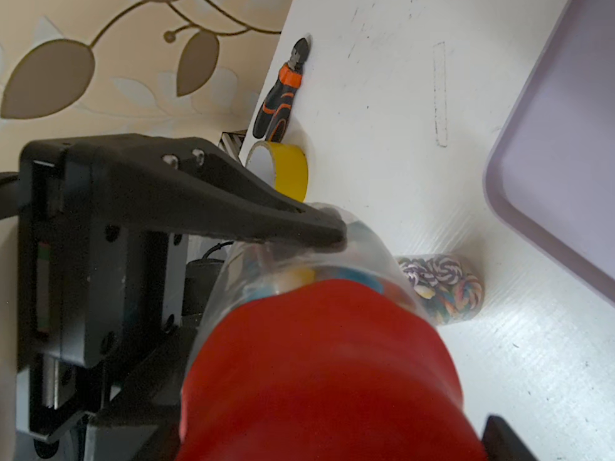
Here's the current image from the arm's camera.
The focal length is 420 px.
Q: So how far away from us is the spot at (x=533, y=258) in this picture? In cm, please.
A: 30 centimeters
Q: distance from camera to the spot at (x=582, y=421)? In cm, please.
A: 28 centimeters
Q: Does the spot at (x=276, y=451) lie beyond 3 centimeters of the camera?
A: Yes
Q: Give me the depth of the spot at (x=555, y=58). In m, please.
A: 0.28 meters
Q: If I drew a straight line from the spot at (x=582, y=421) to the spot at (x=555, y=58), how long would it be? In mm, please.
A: 228 millimeters
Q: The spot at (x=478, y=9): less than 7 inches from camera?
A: No
